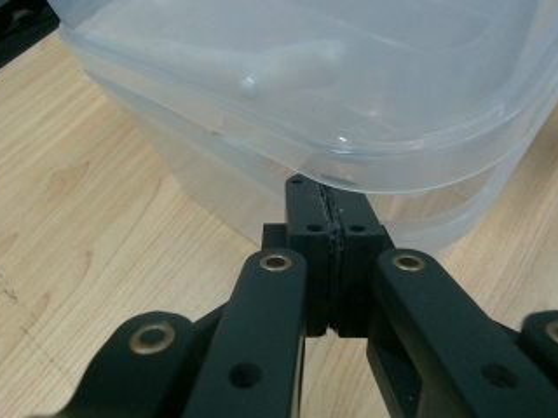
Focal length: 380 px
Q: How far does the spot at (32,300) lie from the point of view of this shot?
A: approx. 22.7 centimetres
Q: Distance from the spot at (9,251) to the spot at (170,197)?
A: approx. 10.9 centimetres
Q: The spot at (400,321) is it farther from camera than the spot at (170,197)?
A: no
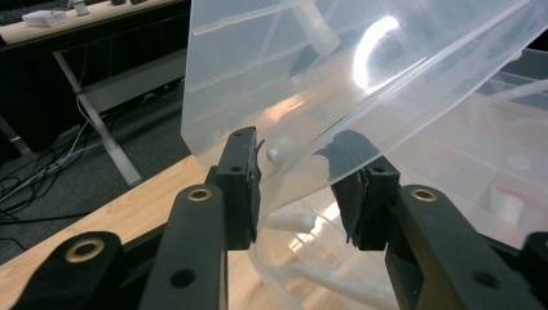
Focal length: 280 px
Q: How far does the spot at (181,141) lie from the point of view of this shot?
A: approx. 161.4 centimetres
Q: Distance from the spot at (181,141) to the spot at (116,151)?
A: approx. 34.3 centimetres
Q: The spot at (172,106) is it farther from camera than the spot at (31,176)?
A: yes
